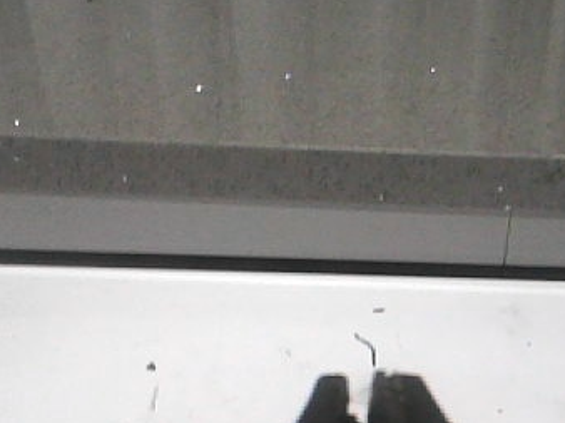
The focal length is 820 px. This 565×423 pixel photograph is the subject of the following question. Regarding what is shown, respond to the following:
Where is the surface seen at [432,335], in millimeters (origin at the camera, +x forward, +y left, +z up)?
(493, -91, -76)

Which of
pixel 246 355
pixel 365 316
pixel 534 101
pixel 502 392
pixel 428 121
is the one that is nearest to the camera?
pixel 502 392

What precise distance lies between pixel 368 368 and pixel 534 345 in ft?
0.343

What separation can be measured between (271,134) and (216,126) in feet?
0.128

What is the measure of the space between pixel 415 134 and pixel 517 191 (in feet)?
0.254

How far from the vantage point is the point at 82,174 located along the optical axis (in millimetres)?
545

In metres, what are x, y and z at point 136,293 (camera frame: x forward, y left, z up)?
(0.542, 0.094, -0.053)

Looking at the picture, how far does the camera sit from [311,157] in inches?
20.57

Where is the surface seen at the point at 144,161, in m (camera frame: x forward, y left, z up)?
(0.536, 0.087, 0.031)

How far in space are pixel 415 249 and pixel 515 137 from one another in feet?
0.330

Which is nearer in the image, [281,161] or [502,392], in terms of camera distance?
[502,392]

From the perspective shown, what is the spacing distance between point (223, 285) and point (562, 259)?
23.1 centimetres

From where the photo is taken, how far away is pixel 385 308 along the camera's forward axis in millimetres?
521

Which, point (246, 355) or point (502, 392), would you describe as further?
point (246, 355)

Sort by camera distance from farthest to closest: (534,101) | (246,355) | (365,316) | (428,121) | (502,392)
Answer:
(534,101) → (428,121) → (365,316) → (246,355) → (502,392)

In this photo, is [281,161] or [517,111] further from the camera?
[517,111]

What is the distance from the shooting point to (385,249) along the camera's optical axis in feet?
1.819

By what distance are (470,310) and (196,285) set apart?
0.181 m

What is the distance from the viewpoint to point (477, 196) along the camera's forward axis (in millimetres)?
522

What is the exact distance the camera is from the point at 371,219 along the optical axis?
21.40 inches

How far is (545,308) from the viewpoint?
0.516 meters

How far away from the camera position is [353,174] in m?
0.525

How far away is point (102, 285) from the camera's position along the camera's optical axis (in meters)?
0.553
